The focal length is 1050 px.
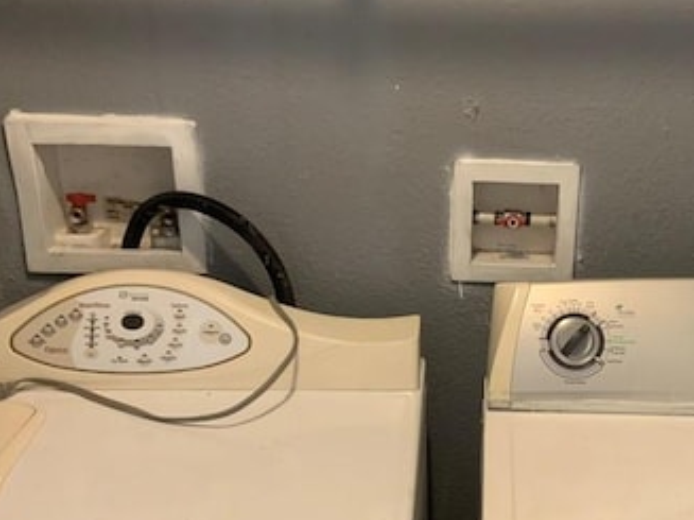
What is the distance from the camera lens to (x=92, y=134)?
1.30m

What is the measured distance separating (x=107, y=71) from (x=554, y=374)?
0.64 meters

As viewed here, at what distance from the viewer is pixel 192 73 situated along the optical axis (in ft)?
4.20

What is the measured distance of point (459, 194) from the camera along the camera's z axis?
1.28m

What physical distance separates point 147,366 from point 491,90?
507 mm

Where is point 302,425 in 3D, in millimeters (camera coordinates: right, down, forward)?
(-45, 171, 1084)

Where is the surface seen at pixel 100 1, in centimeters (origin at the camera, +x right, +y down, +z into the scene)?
(-28, -30, 127)

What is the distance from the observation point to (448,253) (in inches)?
51.7

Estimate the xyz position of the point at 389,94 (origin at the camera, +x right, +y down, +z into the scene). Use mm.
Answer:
(52, -197, 1261)

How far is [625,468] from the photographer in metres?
0.98

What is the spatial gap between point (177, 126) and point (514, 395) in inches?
20.6

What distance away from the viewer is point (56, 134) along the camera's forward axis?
51.5 inches

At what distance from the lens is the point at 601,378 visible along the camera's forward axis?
1.10m

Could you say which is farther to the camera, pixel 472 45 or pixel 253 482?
pixel 472 45

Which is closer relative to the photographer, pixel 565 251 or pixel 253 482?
pixel 253 482

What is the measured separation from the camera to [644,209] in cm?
127

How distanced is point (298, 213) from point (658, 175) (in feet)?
1.47

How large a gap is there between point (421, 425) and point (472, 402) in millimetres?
277

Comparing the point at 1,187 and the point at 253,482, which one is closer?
the point at 253,482

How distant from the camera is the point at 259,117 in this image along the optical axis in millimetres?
1291

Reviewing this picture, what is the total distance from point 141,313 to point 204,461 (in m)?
0.24
